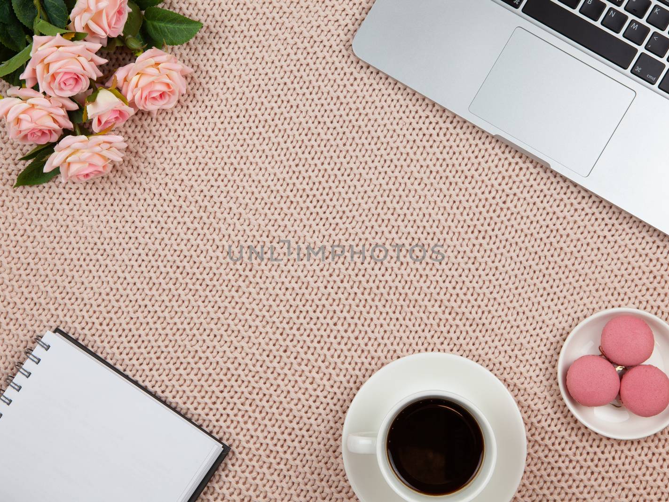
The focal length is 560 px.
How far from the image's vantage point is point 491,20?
611 millimetres

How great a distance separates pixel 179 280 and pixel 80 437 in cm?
20

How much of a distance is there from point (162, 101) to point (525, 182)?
1.37 feet

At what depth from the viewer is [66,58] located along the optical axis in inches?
22.1

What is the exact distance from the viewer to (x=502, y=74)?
0.61m

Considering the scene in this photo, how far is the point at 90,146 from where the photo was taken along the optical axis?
60 cm

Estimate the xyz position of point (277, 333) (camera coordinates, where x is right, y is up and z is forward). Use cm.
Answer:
(-7, -10, 65)

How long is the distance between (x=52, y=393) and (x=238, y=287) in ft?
0.78

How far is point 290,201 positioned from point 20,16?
34 cm

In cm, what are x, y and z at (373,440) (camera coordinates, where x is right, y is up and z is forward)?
(4, -18, 53)

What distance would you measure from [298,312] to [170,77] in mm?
295

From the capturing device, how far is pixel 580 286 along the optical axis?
24.9 inches

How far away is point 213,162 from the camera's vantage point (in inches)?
25.8

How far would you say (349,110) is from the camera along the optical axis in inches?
25.5

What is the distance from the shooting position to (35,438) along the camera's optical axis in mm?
627

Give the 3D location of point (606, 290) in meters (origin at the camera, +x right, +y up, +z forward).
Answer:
(0.31, -0.05, 0.63)

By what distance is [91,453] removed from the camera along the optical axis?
2.06 feet

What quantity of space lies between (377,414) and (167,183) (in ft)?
1.16
